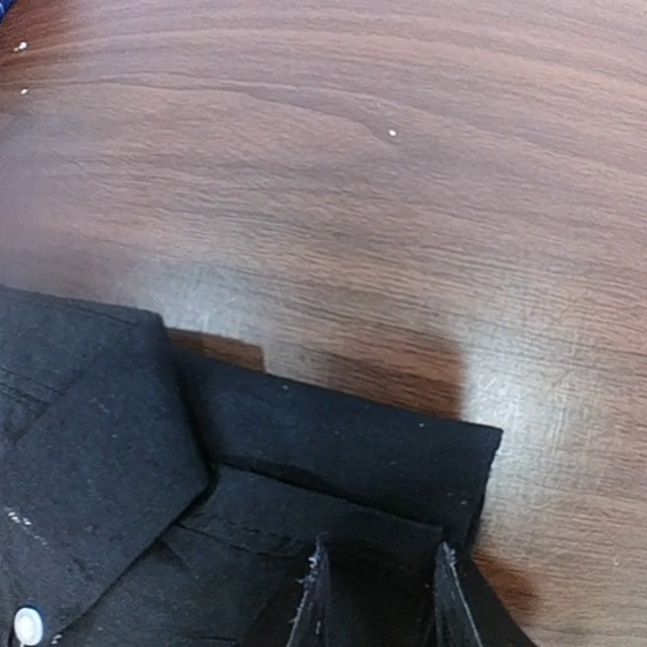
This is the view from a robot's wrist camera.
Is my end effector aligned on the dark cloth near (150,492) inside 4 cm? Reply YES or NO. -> NO.
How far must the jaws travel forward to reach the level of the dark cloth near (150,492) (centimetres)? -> 0.7 cm.
